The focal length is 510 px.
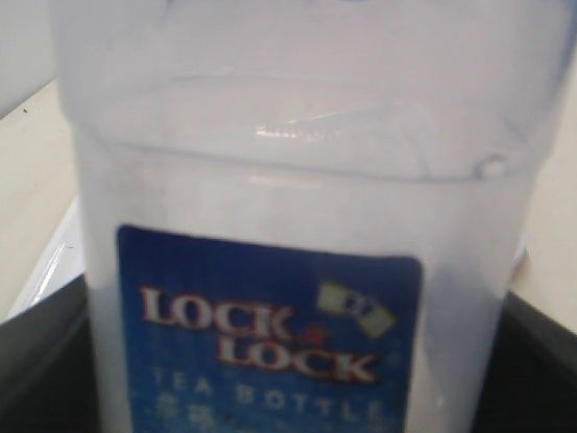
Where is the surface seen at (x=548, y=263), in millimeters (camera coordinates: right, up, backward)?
(122, -22, -244)

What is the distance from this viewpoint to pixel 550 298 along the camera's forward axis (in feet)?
0.749

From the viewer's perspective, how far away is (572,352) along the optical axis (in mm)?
78

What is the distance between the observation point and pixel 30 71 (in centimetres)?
62.3

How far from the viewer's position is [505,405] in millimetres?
90

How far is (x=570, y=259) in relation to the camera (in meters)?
0.243

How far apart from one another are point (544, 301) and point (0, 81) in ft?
1.937

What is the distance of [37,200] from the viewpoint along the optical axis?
401 millimetres

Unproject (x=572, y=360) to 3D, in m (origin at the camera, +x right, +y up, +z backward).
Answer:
(0.041, -0.021, -0.077)

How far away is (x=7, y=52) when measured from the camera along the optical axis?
0.591 meters

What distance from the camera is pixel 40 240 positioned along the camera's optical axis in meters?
0.354

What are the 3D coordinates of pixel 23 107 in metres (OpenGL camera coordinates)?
(-0.299, 0.123, -0.584)

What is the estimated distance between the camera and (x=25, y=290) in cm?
30.9

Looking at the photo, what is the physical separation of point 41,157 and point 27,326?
429 millimetres
